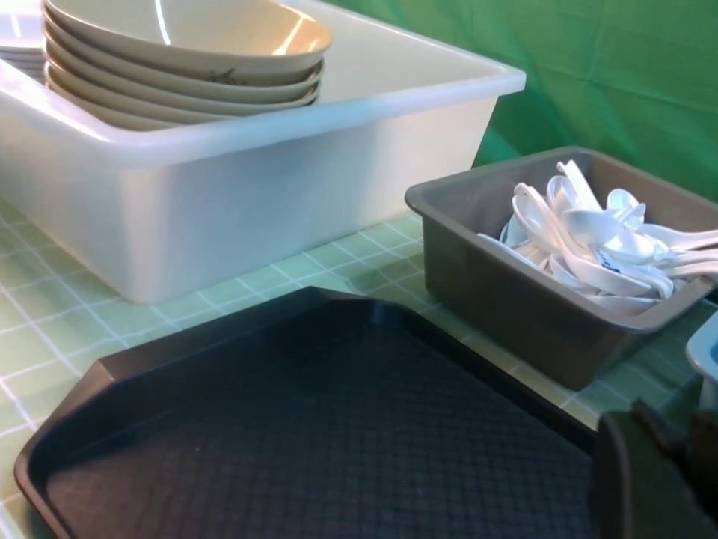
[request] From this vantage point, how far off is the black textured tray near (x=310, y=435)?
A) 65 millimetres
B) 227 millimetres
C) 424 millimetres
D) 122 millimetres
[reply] C
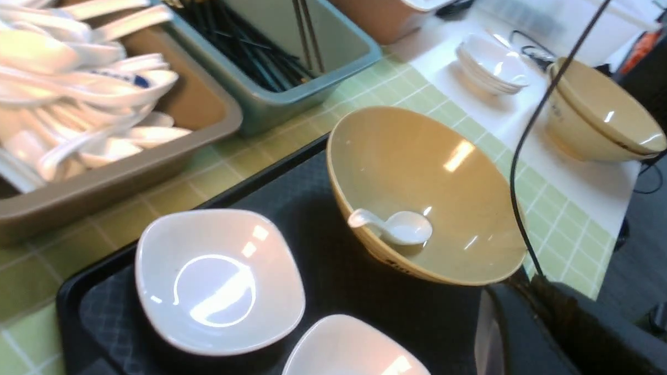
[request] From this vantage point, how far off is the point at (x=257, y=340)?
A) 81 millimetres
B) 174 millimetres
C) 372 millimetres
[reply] C
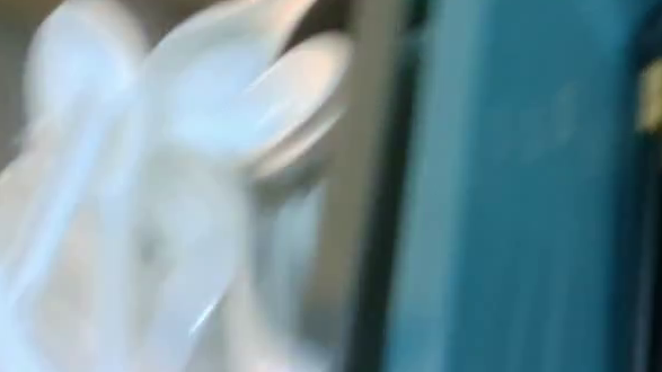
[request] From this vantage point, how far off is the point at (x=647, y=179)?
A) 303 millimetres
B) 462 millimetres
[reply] A
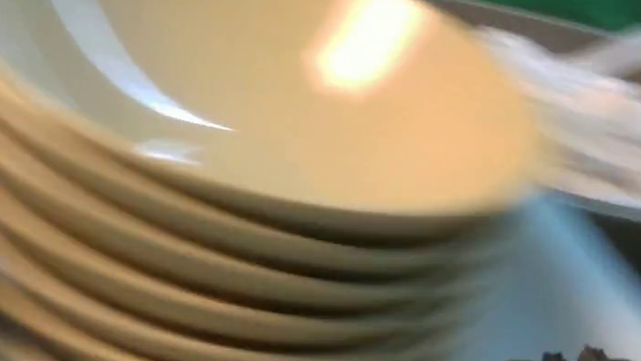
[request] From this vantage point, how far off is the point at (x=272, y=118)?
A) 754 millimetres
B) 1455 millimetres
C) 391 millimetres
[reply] C
